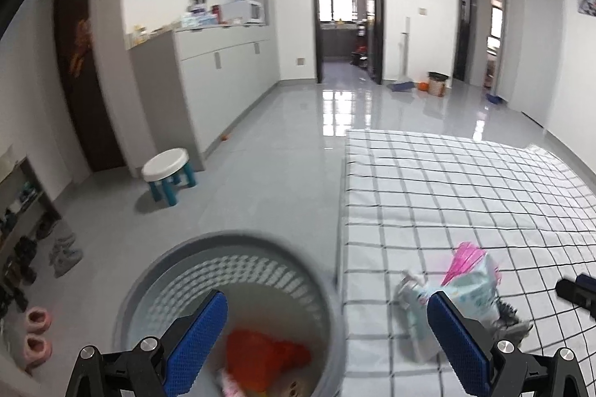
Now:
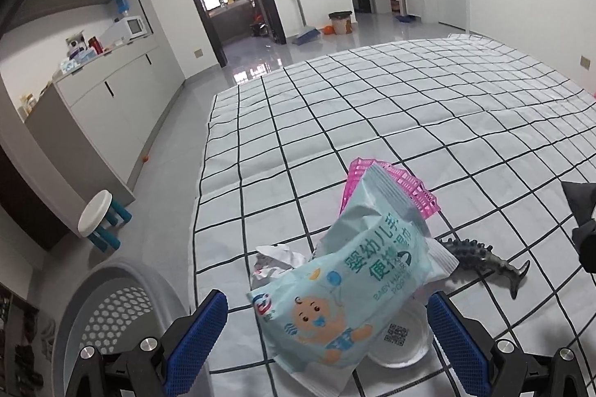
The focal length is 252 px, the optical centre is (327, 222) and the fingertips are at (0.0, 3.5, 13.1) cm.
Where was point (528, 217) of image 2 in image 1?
[540, 303]
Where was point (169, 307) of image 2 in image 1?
[333, 288]
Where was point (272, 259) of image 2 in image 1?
[417, 281]
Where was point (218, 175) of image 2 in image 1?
[363, 208]
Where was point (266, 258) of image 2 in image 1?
[411, 279]
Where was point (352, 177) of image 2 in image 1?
[463, 251]
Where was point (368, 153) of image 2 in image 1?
[463, 235]
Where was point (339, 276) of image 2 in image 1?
[465, 298]
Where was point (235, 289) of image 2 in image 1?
[376, 290]
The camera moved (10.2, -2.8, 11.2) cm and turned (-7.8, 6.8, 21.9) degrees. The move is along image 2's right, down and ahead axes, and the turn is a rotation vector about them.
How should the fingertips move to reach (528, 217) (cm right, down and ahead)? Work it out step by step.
In image 1: (540, 303)
Lens distortion: too large to triangulate
Depth by eye ~ 15.0 cm
Right of the camera ~ 15.6 cm
Down from the camera ~ -0.4 cm
From the fingertips = (right, down, depth) - fingertips = (15.6, -0.4, 15.0) - (0.0, 3.5, 13.1) = (15.6, -3.9, 1.9) cm
If I closed now, would that point be between the fingertips? no
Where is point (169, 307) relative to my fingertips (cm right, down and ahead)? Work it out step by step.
In image 1: (333, 288)
Lens distortion: too large to triangulate
Depth by eye ~ 14.1 cm
Right of the camera ~ -10.9 cm
Down from the camera ~ 5.9 cm
From the fingertips = (right, down, depth) - fingertips = (-10.9, 5.9, 14.1) - (0.0, 3.5, 13.1) = (-10.9, 2.4, 1.0) cm
If I closed now, would that point be between the fingertips? no
